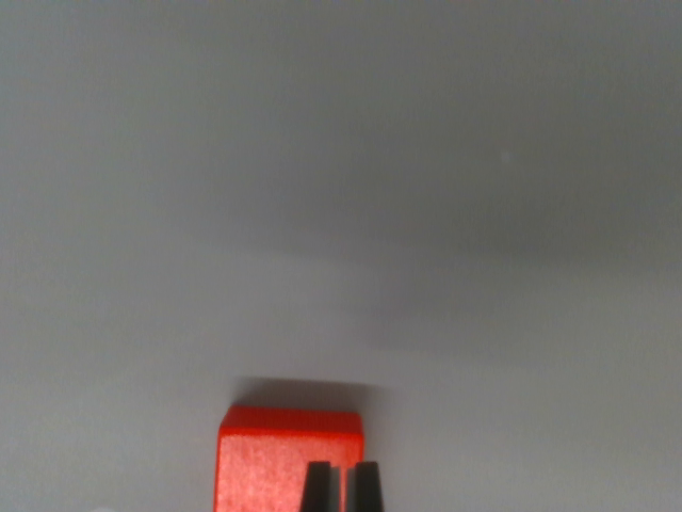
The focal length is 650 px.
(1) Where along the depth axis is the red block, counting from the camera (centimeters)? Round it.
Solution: 20cm
